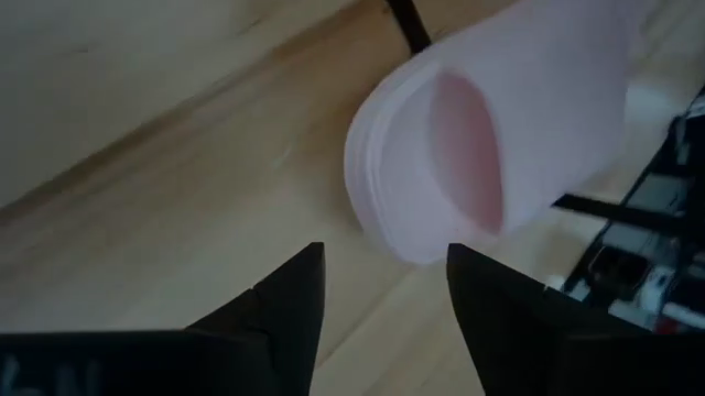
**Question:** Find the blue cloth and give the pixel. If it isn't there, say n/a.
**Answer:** n/a

